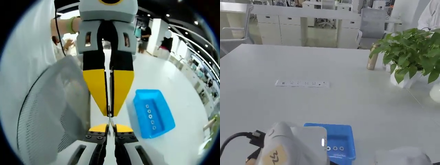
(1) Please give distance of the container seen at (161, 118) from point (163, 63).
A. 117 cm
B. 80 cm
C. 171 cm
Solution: B
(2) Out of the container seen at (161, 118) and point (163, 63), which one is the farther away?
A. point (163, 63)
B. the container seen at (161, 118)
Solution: A
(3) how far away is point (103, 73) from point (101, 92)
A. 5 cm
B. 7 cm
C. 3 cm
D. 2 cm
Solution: D
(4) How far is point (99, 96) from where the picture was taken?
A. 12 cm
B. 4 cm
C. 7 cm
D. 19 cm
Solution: C
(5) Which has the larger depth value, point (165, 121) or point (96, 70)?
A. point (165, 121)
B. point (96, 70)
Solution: A
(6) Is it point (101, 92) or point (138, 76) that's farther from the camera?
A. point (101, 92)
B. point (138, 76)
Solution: B
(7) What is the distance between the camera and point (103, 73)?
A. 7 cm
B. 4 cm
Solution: A
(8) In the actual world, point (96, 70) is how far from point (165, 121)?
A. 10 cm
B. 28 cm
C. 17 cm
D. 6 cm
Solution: B
